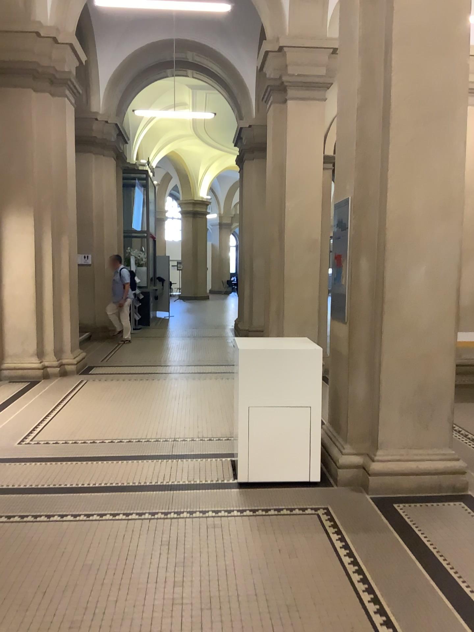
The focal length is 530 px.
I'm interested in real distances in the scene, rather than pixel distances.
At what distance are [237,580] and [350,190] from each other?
2.60m

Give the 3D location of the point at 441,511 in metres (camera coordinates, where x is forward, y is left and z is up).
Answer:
(3.39, -1.33, -1.30)

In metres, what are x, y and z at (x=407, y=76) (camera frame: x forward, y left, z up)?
(3.53, -1.15, 1.56)

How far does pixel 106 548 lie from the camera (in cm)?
291

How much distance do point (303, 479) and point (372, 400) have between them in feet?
2.45

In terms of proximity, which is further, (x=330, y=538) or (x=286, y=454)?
(x=286, y=454)

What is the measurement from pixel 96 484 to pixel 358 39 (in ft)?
11.9

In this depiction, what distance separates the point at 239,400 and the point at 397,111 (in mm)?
2256

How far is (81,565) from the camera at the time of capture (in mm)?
2734

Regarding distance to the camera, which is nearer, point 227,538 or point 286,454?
point 227,538

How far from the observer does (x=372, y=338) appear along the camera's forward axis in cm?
371

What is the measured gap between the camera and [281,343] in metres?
3.74

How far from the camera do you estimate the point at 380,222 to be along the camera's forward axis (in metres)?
3.61

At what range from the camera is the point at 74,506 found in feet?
11.2

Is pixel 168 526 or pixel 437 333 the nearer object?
pixel 168 526

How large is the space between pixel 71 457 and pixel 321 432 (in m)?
2.01

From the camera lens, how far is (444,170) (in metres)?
3.58

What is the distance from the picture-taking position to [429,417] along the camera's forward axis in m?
3.75

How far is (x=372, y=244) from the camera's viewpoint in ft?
12.0

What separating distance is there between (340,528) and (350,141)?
2.59 metres

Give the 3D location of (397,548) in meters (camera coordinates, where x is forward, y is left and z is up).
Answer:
(2.93, -0.90, -1.33)
